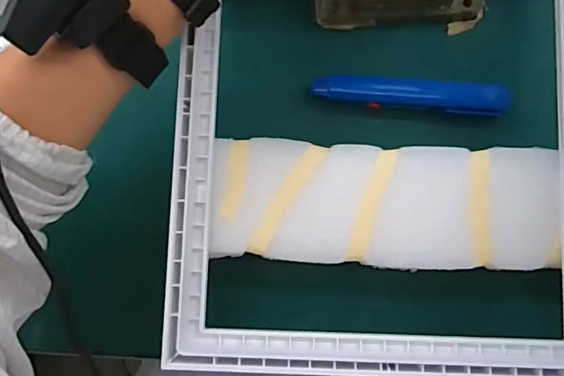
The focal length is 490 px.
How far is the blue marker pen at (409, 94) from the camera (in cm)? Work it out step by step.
Edges: (311, 85), (510, 101)
Real span parallel to the image plane ~ 15.0 cm
Apparent span = sqrt((510 - 311)**2 + (101 - 85)**2) = 200 px
Depth = focal length * real span / apparent span = 490 * 15.0 / 200 = 36.8 cm
